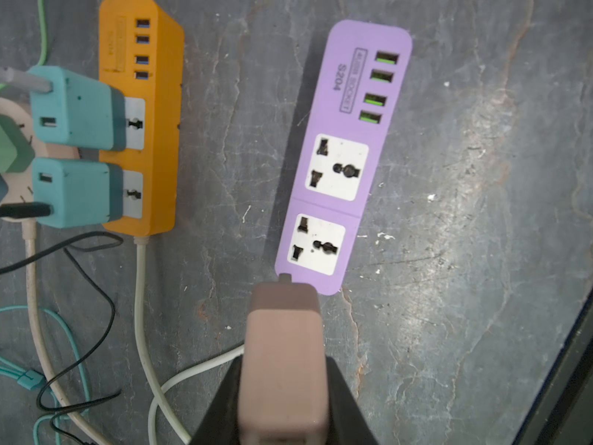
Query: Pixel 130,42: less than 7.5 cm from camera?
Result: no
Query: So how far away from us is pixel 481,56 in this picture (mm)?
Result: 167 mm from the camera.
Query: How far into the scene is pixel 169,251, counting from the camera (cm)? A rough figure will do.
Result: 22 cm, roughly.
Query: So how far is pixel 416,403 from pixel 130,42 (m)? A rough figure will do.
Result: ~0.34 m
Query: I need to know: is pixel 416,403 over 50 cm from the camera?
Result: no
